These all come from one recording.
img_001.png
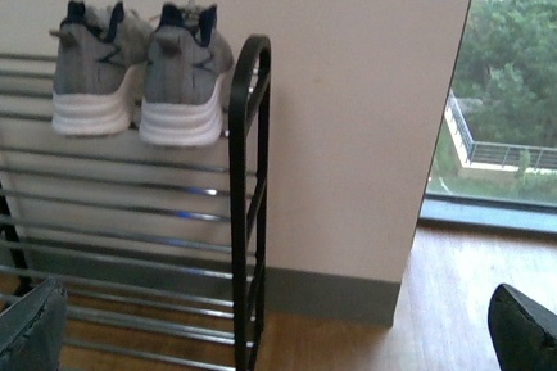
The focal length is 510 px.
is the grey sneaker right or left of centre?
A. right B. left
B.
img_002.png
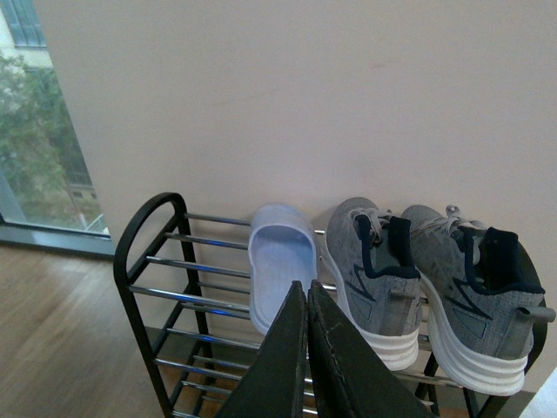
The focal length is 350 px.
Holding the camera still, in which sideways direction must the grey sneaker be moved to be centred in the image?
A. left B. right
A.
